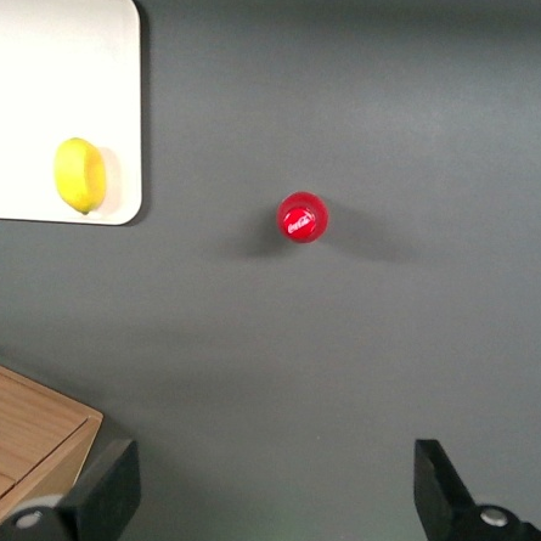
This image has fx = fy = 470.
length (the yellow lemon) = 7.9 centimeters
